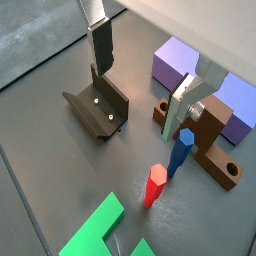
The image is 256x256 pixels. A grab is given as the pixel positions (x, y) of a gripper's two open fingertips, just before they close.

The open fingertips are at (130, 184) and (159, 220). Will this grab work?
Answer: No

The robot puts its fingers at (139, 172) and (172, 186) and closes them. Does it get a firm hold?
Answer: Yes

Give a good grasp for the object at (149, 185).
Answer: [[141, 175], [169, 195]]

